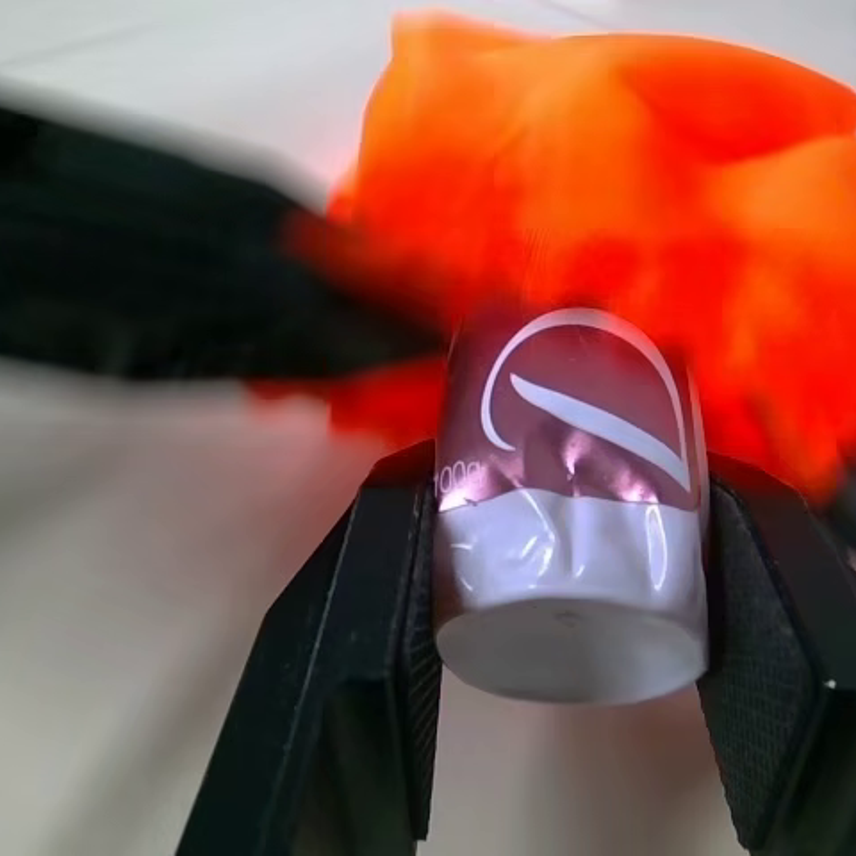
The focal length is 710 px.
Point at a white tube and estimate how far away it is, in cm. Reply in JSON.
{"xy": [569, 537], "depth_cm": 6.6}
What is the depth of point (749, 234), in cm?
11.2
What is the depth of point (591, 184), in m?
0.106
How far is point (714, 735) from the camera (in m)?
0.075
